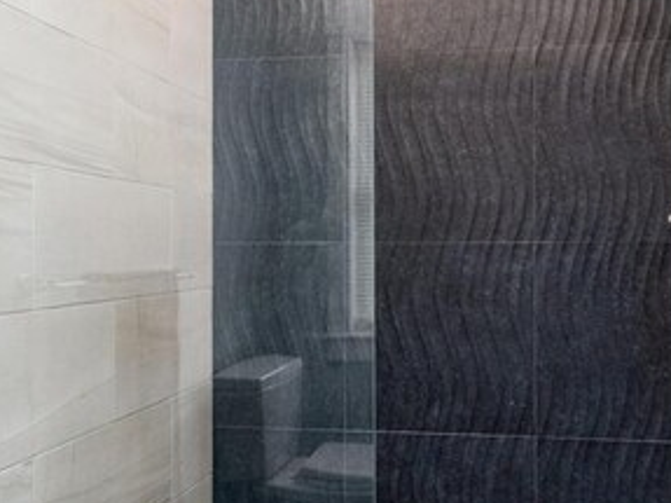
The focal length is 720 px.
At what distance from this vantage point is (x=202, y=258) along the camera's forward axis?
1387mm

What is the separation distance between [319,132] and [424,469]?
131cm

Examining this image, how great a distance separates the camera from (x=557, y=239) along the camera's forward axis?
2.12 metres

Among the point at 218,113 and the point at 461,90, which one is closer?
the point at 218,113

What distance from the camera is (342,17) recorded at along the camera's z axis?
4.41ft

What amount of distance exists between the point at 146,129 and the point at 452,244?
3.59ft

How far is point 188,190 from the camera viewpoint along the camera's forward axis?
1.39 meters

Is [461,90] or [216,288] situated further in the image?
[461,90]

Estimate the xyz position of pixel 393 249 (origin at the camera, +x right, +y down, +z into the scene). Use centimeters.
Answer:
(19, -1, 225)

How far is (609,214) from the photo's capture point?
209 centimetres

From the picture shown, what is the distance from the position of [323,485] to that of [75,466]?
47 centimetres

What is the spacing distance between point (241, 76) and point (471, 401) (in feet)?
4.26

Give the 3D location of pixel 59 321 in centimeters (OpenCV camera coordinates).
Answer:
(-51, 13, 139)

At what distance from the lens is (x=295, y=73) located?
4.36 ft

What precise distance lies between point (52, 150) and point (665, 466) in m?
1.83

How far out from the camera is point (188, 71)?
54.6 inches

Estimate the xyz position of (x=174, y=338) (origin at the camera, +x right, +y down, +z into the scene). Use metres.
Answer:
(-0.30, 0.17, 1.41)

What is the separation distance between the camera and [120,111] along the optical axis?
1.41 metres

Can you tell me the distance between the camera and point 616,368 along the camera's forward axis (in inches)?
82.0

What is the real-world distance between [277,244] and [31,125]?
0.49 meters
